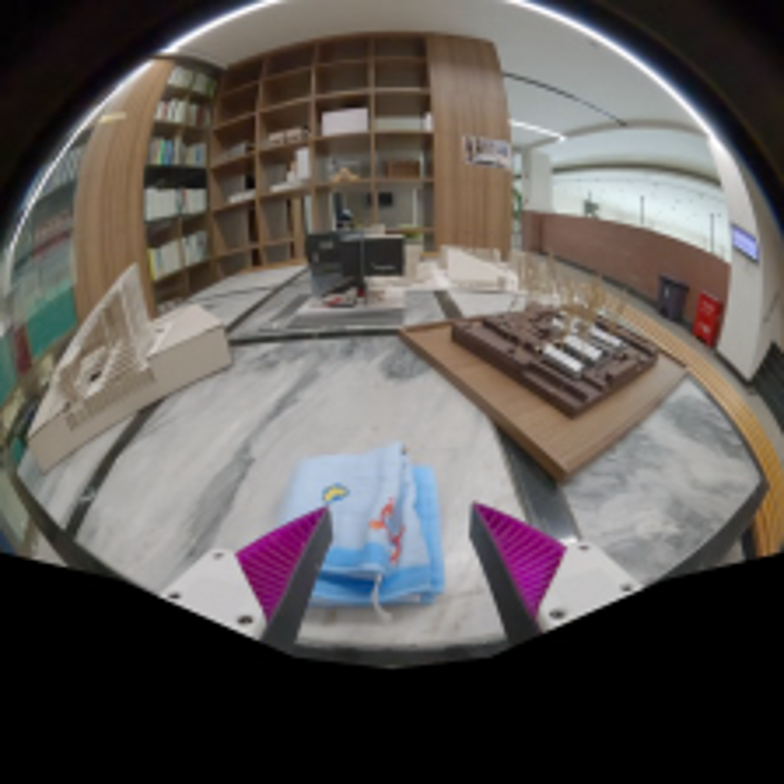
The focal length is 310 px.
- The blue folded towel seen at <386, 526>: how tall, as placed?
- around 2.1 inches
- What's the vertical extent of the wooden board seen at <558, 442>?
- around 0.8 inches
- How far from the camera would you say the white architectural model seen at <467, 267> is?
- around 43.3 inches
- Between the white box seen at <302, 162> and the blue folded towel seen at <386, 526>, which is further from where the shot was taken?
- the white box
